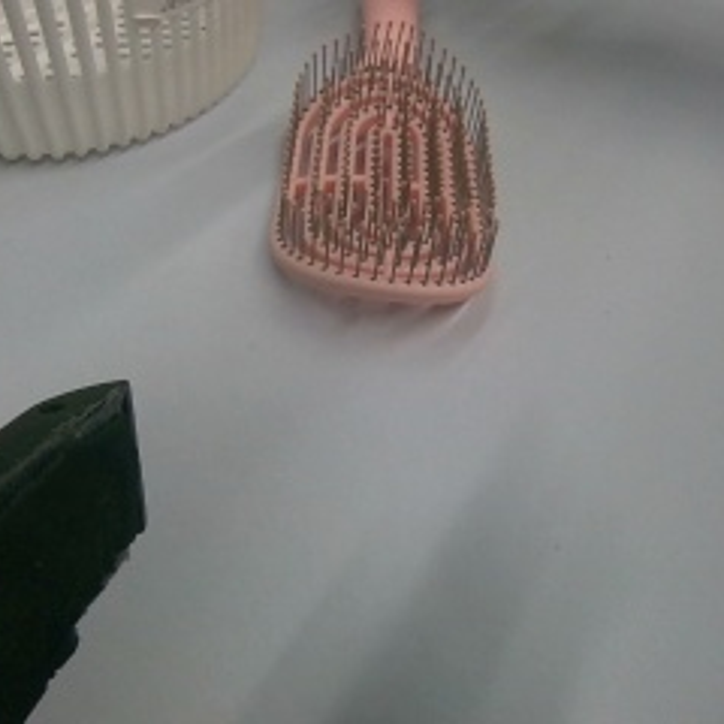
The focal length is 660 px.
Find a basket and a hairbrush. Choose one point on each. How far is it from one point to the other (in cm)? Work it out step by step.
Basket: pixel (13, 79), depth ≈ 19.4 cm
Hairbrush: pixel (384, 224), depth ≈ 21.3 cm
Offset across the image ≈ 11.7 cm
Depth offset = 21.3 − 19.4 = 1.9 cm
Total distance = √(offset across the image² + depth offset²) = √(11.7² + 1.9²) = 11.9 cm
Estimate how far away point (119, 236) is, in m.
0.207
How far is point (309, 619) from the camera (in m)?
0.145
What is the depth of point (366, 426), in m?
0.179
